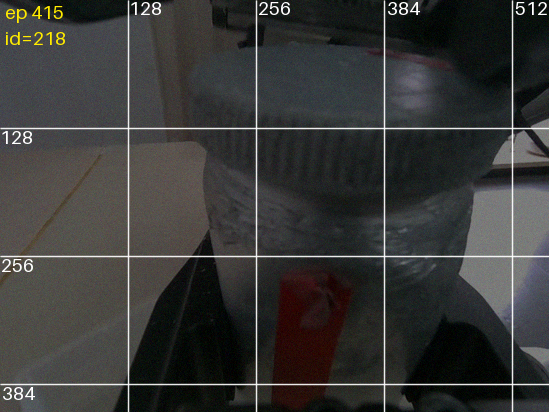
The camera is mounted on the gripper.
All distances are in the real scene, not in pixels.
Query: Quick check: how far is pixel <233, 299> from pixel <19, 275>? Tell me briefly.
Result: roughly 351 millimeters
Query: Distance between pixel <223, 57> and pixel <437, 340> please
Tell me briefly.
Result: Close to 68 millimeters.
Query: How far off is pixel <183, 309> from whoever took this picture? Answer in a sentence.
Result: It's roughly 62 millimeters from the lens.
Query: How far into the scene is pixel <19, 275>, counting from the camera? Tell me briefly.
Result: Looks like 315 millimeters.
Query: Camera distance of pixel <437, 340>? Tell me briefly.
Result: 63 millimeters from the camera.
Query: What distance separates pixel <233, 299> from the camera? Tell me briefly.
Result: Looks like 60 millimeters.
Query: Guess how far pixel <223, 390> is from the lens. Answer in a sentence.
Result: It's about 66 millimeters away.
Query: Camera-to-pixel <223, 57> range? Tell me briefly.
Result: Depth: 65 millimeters.
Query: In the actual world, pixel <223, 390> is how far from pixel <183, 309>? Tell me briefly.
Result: Looks like 19 millimeters.
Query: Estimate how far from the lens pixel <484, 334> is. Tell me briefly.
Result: 59 millimeters or so.
